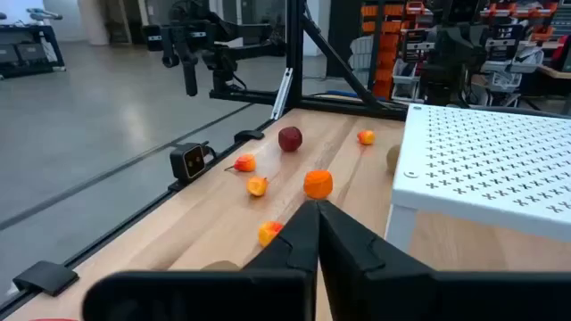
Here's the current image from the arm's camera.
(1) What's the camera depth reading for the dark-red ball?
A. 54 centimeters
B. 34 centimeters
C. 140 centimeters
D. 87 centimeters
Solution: A
